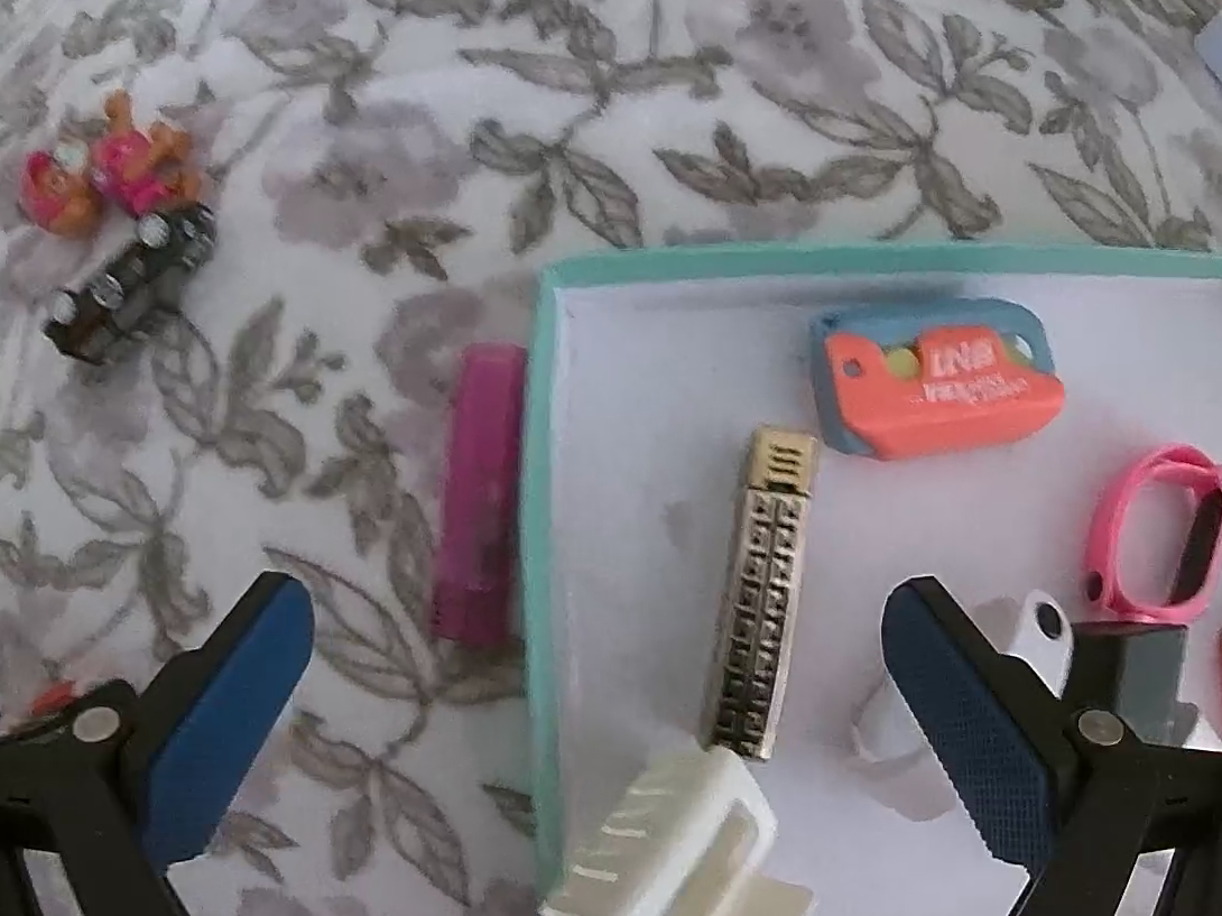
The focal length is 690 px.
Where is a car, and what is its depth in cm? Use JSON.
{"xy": [130, 283], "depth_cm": 18.5}
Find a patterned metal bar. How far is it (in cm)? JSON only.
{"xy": [758, 595], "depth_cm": 14.9}
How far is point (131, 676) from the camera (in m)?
0.170
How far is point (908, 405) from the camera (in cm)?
15.9
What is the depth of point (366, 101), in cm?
21.7
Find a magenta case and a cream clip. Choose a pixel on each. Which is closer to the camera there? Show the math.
Magenta case: at (479, 489), depth ≈ 17.7 cm
Cream clip: at (670, 853), depth ≈ 11.5 cm
Compare the depths: 11.5 < 17.7
Closer to the camera: cream clip
